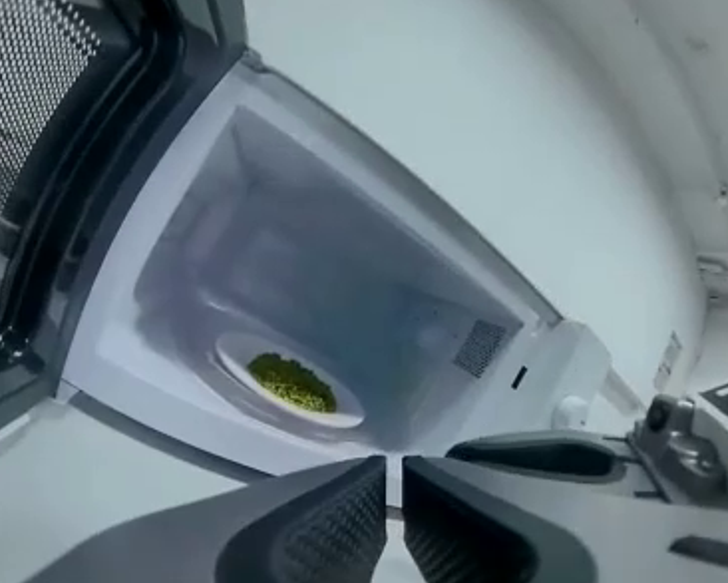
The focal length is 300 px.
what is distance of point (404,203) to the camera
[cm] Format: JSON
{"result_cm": 19.9}
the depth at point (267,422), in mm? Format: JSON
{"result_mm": 204}
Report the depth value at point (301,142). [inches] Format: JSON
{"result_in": 6.9}
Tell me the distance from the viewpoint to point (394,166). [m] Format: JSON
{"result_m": 0.193}
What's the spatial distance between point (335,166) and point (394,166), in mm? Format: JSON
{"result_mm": 40}
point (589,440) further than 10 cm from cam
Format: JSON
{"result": true}
